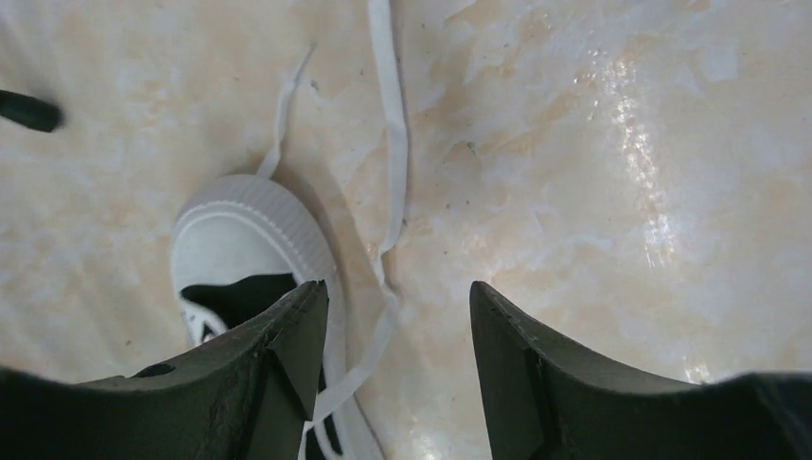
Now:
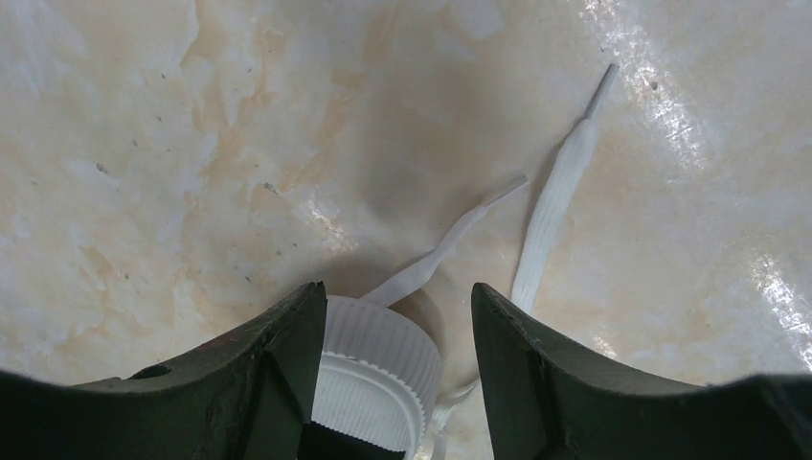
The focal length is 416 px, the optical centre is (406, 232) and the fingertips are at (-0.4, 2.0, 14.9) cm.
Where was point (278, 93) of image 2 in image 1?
[521, 71]
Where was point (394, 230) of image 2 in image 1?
[565, 212]
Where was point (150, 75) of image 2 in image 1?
[411, 20]
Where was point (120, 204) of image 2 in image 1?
[314, 120]
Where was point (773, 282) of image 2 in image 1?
out of view
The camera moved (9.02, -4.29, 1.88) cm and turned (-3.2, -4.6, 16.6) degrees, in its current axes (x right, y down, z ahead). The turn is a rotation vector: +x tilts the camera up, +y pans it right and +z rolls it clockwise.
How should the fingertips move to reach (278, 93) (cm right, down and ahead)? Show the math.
Same point in image 1: (521, 71)
Lens distortion: small
Corrected for the turn = (521, 71) rotated by (3.2, 4.6, -16.6) degrees = (504, 7)
Shift in x = 504 − 278 = 226 px
Pixels from centre = 504 − 406 = 98 px
Depth = (focal length × move right − pixels from centre × move ahead) / shift = (416 × 9.02 − 98 × 1.88) / 226 = (3752.32 − 184.24) / 226 = 3568.08 / 226 = 15.8 cm
Right of the camera = (x − centre x) × depth / focal length = (278 − 406) × 15.8 / 416 = -4.9 cm
Down from the camera = (y − centre y) × depth / focal length = (93 − 232) × 15.8 / 416 = -5.3 cm
From the fingertips = (right, down, depth) − fingertips = (-4.9, -5.3, 15.8) − (-0.4, 2.0, 14.9) = (-4.5, -7.3, 0.9) cm
Would closing now pinch that exact spot? no
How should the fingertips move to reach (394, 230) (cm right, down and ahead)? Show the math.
Same point in image 1: (565, 212)
Lens distortion: small
Corrected for the turn = (565, 212) rotated by (3.2, 4.6, -16.6) degrees = (589, 136)
Shift in x = 589 − 394 = 195 px
Pixels from centre = 589 − 406 = 183 px
Depth = (focal length × move right − pixels from centre × move ahead) / shift = (416 × 9.02 − 183 × 1.88) / 195 = (3752.32 − 344.04) / 195 = 3408.28 / 195 = 17.5 cm
Right of the camera = (x − centre x) × depth / focal length = (394 − 406) × 17.5 / 416 = -0.5 cm
Down from the camera = (y − centre y) × depth / focal length = (230 − 232) × 17.5 / 416 = -0.1 cm
From the fingertips = (right, down, depth) − fingertips = (-0.5, -0.1, 17.5) − (-0.4, 2.0, 14.9) = (-0.1, -2.1, 2.6) cm
Would closing now pinch that exact spot? no
